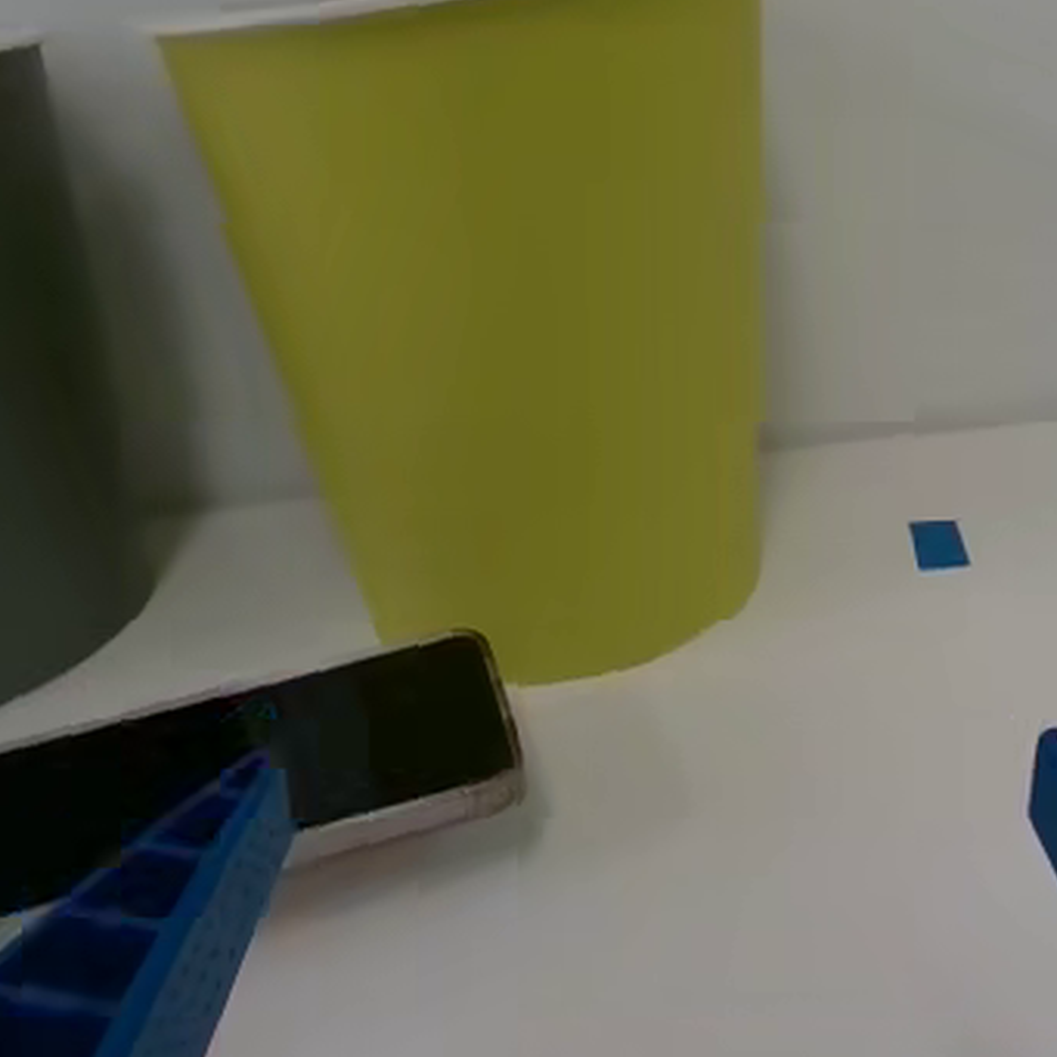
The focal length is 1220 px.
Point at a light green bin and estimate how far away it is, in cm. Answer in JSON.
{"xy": [500, 314], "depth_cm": 36.2}
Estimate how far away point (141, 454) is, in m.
0.58
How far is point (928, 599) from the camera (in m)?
0.44
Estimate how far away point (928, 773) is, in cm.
35.5
